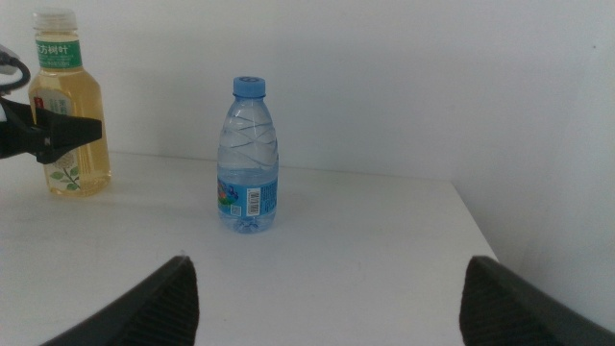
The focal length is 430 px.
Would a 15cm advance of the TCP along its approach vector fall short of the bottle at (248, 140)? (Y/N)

Y.

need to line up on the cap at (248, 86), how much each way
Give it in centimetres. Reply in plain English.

Slide 6.5cm to the left and 0.3cm up.

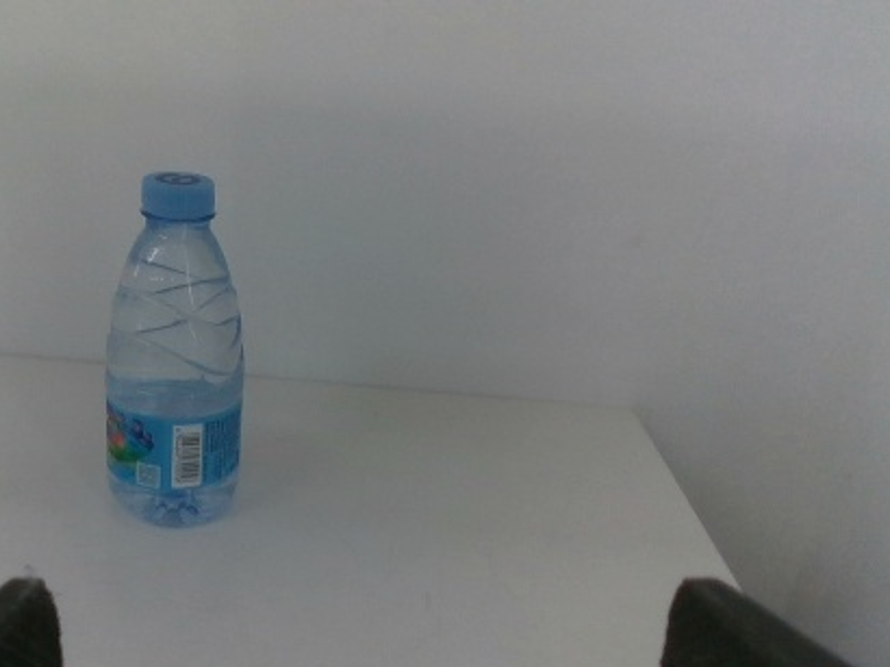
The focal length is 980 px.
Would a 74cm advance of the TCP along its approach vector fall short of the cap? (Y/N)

N.

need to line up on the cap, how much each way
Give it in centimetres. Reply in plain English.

Slide 6.6cm to the left and 0.3cm up.

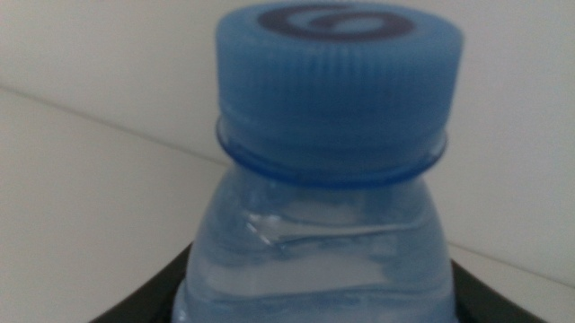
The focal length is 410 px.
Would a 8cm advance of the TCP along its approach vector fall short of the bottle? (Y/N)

Y.

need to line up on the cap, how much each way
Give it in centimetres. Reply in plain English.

Slide 2.6cm to the right and 3.5cm up.

